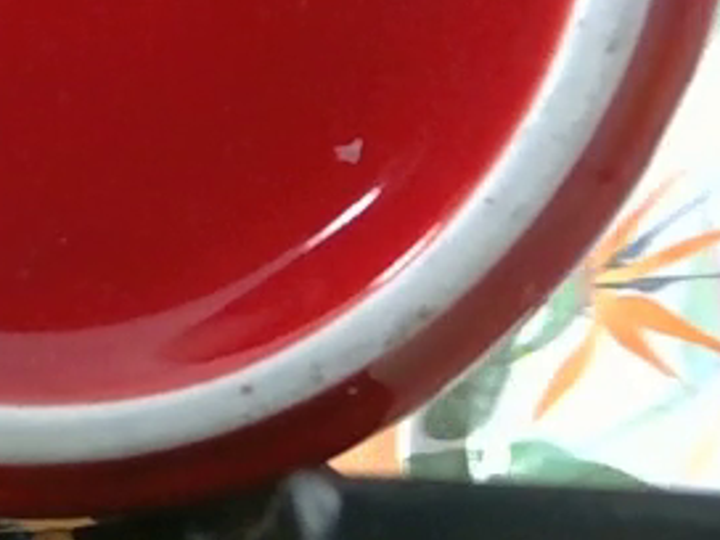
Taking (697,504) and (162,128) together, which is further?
(162,128)

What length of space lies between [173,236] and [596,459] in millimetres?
256

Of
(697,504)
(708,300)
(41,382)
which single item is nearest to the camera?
(697,504)

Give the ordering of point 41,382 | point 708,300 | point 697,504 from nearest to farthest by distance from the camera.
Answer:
point 697,504, point 41,382, point 708,300

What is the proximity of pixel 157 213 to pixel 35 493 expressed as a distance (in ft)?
0.06

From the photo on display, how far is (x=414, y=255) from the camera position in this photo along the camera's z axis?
7.3 cm

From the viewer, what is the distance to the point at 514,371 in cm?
33.6

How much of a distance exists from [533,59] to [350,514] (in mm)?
43

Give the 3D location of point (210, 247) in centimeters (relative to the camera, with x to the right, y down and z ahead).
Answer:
(-1.0, -0.1, 7.3)

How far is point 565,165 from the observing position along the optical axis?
0.07 m

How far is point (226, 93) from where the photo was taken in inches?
2.81

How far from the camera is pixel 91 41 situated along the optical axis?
0.07 meters

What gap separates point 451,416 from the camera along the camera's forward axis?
342mm

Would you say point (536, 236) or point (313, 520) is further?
point (536, 236)

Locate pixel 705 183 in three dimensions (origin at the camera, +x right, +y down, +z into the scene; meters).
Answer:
(0.083, -0.023, 0.315)

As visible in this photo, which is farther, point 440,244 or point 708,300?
point 708,300

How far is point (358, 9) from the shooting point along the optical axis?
0.238 feet

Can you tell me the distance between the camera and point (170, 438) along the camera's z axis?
0.07 metres

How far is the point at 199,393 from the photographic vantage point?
2.80 inches

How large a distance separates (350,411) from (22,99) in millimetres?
29

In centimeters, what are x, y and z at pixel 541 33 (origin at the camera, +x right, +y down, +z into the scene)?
(1.1, -1.5, 7.4)

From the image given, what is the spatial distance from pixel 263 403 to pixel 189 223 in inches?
0.47
